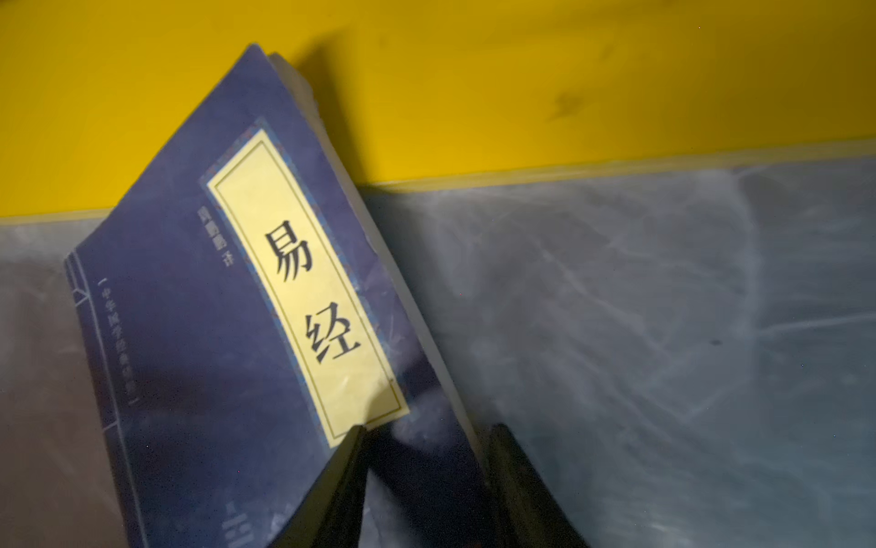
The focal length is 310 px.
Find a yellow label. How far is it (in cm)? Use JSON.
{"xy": [253, 187], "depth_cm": 10.2}
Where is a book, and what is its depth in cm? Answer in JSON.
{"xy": [257, 337], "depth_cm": 10.4}
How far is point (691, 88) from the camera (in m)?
0.080
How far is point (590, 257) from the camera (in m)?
0.094
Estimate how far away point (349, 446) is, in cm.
8.2
